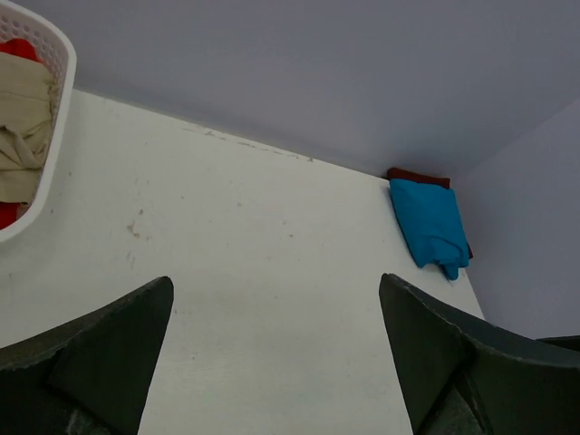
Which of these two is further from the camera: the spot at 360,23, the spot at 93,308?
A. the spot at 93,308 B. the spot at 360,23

B

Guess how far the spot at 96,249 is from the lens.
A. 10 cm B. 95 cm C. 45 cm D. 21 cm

C

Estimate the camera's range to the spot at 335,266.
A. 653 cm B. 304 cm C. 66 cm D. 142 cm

C

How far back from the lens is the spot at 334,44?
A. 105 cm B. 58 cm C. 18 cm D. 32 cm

B

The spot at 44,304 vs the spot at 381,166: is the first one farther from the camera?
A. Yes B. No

B

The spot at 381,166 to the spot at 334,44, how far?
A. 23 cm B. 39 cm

B

